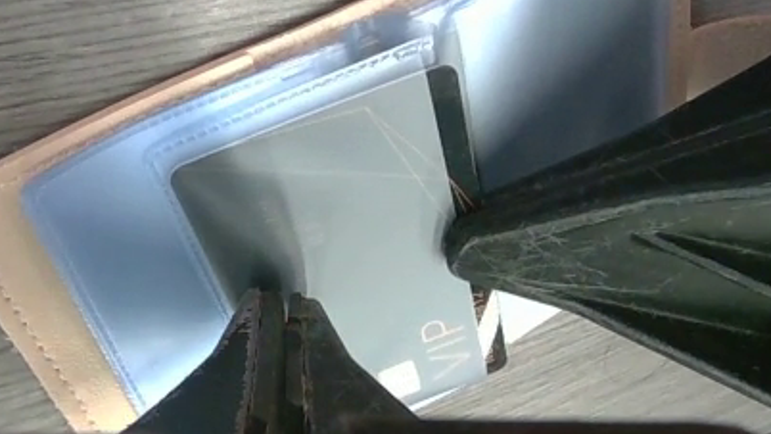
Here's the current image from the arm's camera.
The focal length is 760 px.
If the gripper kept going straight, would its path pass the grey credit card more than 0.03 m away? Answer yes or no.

no

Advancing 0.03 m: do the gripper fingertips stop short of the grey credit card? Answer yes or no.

no

